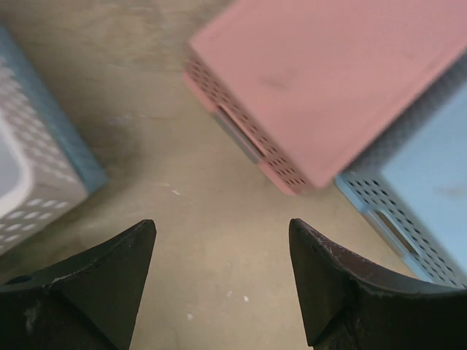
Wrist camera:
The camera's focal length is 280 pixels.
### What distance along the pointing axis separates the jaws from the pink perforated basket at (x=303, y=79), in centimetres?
~17.3 centimetres

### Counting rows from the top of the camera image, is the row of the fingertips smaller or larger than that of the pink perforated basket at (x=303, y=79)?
larger

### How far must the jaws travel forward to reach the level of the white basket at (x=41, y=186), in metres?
~0.036 metres

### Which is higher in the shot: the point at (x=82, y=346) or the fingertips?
the fingertips

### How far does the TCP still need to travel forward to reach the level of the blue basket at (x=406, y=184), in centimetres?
~10.5 centimetres

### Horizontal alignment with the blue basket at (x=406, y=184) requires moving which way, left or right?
right

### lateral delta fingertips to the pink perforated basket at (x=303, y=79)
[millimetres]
74 millimetres right

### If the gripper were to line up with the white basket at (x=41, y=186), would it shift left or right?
left

